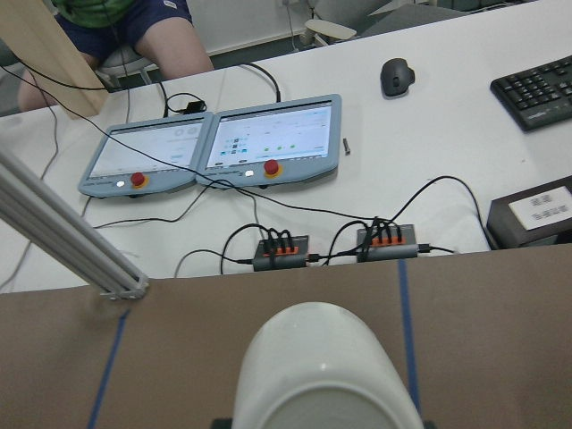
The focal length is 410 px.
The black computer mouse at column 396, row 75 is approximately 69 millimeters in width.
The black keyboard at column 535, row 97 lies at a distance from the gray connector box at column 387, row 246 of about 422 millimeters.
